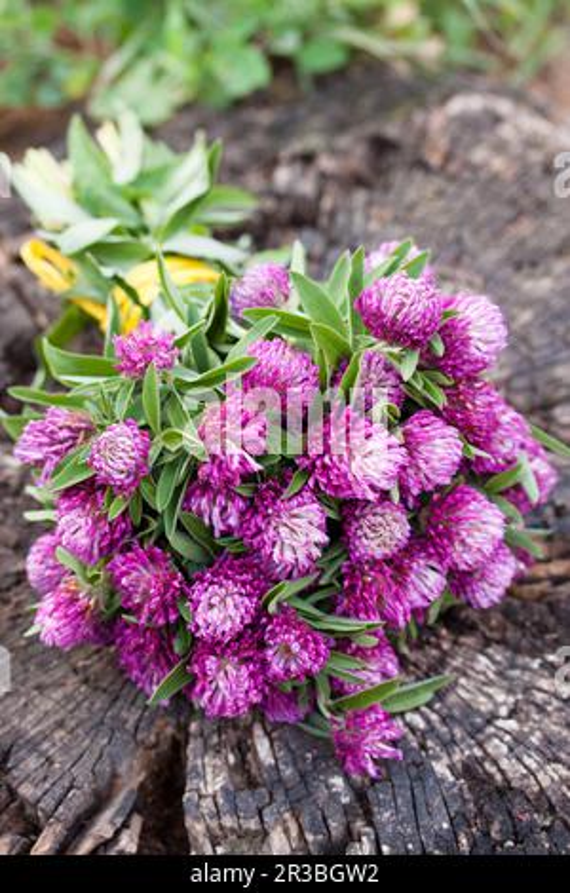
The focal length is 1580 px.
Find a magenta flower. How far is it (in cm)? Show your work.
Position in the image: (352, 456)
Endpoints: (308, 441), (398, 472)
Apparent size = sqrt((398 - 308)**2 + (472 - 441)**2) = 95 px
Actual size ~ 3.1 cm
Distance from the camera = focal length * actual size / apparent size = 1580 * 3.1 / 95 = 51.6 cm
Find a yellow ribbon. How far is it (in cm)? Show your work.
Position in the image: (135, 280)
Endpoints: (27, 266), (213, 282)
Apparent size = sqrt((213 - 27)**2 + (282 - 266)**2) = 187 px
Actual size ~ 7.5 cm
Distance from the camera = focal length * actual size / apparent size = 1580 * 7.5 / 187 = 63.4 cm
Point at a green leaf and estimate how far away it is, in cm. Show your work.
Position in the image: (95, 177)
Endpoints: (69, 128), (126, 225)
Apparent size = sqrt((126 - 69)**2 + (225 - 128)**2) = 113 px
Actual size ~ 4.8 cm
Distance from the camera = focal length * actual size / apparent size = 1580 * 4.8 / 113 = 67.1 cm
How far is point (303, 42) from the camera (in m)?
0.839
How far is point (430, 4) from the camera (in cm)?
88.8
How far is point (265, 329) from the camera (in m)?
0.535
